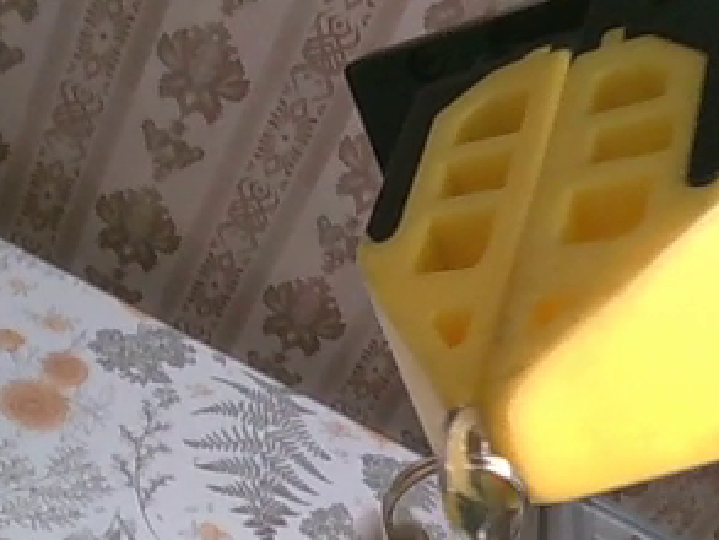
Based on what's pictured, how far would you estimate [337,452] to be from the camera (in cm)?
66.9

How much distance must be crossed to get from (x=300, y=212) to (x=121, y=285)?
0.163 meters

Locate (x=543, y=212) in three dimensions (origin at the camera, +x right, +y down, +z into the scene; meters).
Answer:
(0.022, -0.007, 0.115)

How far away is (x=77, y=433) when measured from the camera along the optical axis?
57.0cm

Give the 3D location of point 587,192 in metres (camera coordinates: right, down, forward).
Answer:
(0.027, -0.009, 0.113)

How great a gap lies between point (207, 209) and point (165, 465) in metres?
0.225

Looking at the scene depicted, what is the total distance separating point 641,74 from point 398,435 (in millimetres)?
687

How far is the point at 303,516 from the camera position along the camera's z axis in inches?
23.72

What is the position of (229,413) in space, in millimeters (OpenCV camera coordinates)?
(-87, 97, 649)

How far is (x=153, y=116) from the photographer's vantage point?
712 millimetres

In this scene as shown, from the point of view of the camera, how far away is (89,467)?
1.815 feet

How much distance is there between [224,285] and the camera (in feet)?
2.505

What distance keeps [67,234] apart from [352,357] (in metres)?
0.240

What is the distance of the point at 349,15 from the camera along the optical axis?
2.169 feet

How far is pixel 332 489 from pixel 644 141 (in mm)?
550

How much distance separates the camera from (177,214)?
743mm

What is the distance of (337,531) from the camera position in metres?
0.607

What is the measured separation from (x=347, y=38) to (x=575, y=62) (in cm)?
55.3
